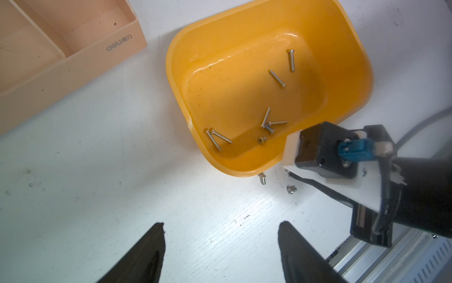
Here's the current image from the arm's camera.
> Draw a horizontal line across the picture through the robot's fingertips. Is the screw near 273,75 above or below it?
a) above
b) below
a
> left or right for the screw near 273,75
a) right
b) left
a
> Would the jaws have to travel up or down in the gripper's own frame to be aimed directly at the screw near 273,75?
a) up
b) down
a
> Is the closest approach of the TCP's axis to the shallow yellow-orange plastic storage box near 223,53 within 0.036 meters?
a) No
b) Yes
a
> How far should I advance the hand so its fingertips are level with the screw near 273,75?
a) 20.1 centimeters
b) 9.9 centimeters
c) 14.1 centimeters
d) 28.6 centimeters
a
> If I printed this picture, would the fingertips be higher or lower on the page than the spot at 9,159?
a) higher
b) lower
b
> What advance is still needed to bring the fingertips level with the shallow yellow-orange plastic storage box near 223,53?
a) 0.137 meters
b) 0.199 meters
b
